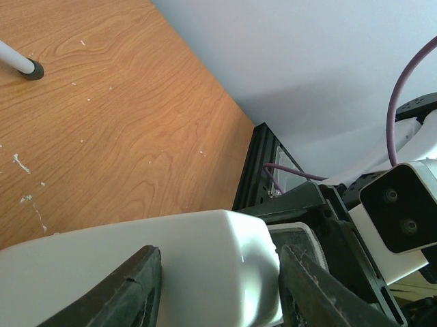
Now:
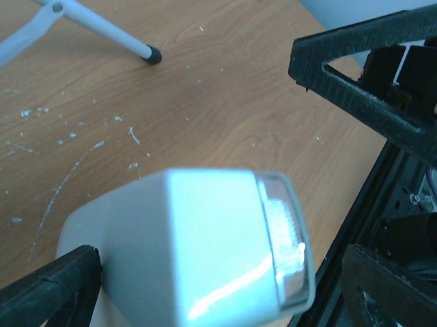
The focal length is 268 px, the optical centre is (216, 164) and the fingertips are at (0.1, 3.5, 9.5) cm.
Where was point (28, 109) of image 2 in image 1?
out of view
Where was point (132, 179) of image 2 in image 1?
[29, 216]
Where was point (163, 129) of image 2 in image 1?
[56, 154]
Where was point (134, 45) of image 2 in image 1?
[11, 58]
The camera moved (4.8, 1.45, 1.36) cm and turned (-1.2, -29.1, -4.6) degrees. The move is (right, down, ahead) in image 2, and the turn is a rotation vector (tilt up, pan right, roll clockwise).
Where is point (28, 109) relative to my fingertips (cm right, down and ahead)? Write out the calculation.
Match in image 1: out of view, so can't triangulate
Depth ≈ 24.3 cm
Right of the camera ≈ -17.3 cm
Down from the camera ≈ -5.1 cm
From the fingertips = (right, down, depth) - fingertips = (-17.3, -5.1, 24.3) - (0.1, 3.5, 9.5) = (-17.4, -8.6, 14.8) cm
Between the fingers? no
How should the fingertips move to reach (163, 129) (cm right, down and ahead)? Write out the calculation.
Match in image 1: (56, 154)
Lens distortion: small
Without the rotation = (56, 154) rotated by (1.2, 29.1, 4.6) degrees = (209, 144)
Disparity in x = 209 - 163 = 46 px
Pixels from centre = 209 - 216 = -7 px
Depth = (focal length × move right - pixels from centre × move ahead) / disparity = (268 × 4.8 - (-7) × 1.36) / 46 = (1286.4 - (-9.52)) / 46 = 1295.92 / 46 = 28.2 cm
Right of the camera = (x - centre x) × depth / focal length = (163 - 216) × 28.2 / 268 = -5.6 cm
Down from the camera = (y - centre y) × depth / focal length = (129 - 164) × 28.2 / 268 = -3.7 cm
From the fingertips = (right, down, depth) - fingertips = (-5.6, -3.7, 28.2) - (0.1, 3.5, 9.5) = (-5.7, -7.2, 18.7) cm
Between the fingers? no
